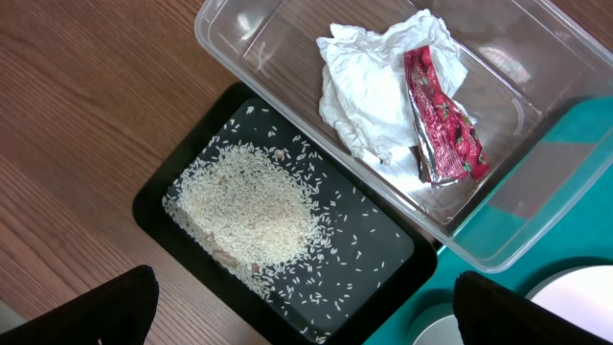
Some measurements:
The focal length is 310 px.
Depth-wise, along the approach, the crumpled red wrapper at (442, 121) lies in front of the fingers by 21cm.
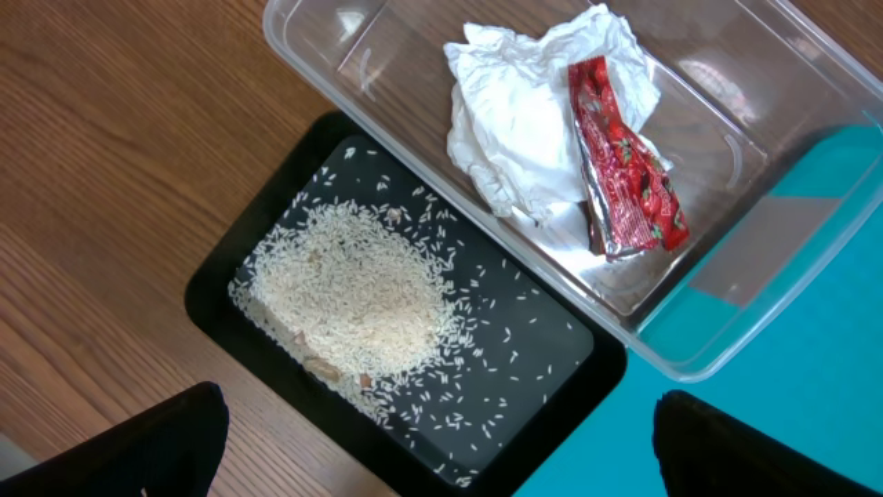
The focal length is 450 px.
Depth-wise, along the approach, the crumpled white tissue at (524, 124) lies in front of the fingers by 24cm.
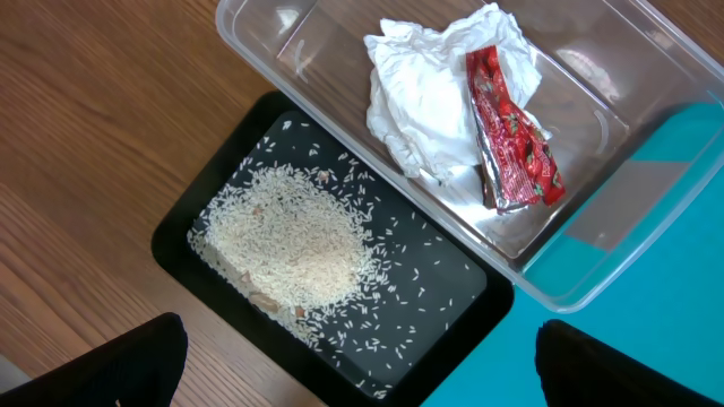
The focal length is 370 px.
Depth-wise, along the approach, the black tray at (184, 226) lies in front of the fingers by 23cm.
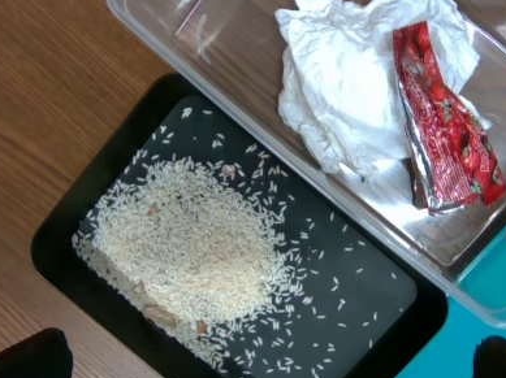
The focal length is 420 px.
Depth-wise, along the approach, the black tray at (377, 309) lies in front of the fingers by 20cm.
